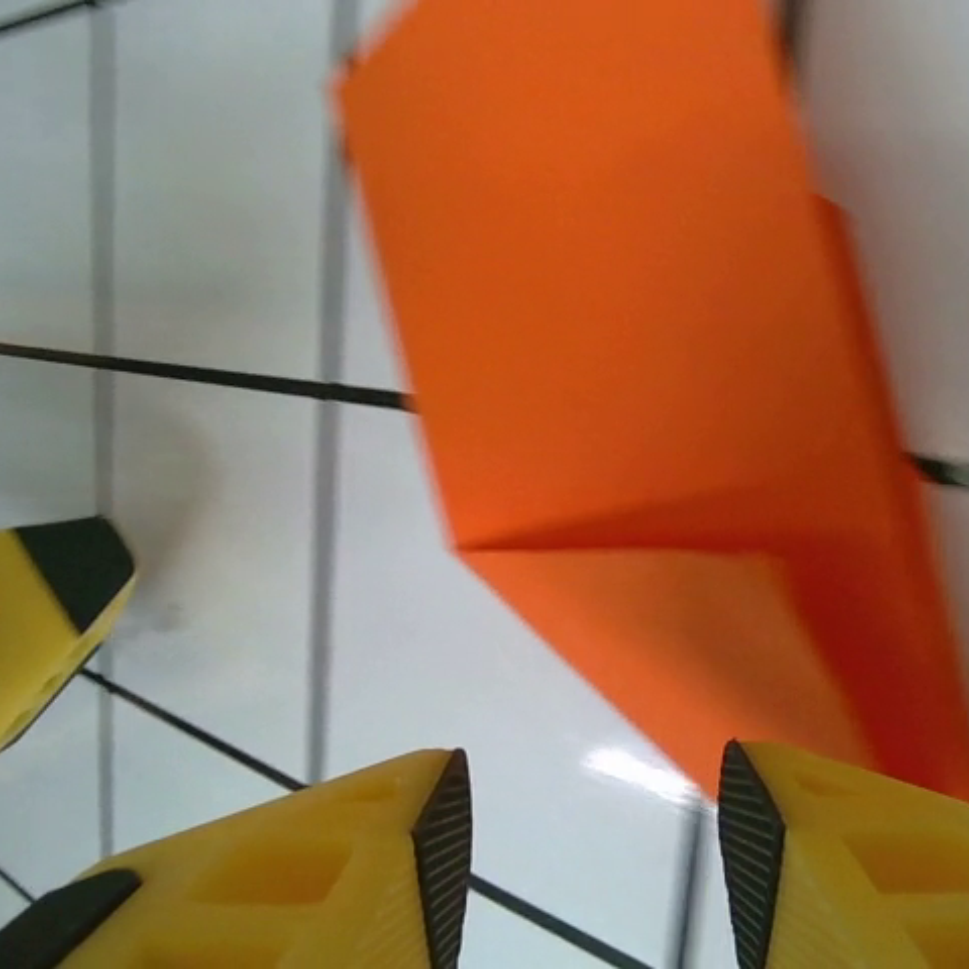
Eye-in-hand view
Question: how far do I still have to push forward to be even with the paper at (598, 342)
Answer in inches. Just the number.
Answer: 2.5

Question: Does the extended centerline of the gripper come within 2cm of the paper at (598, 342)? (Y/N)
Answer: N

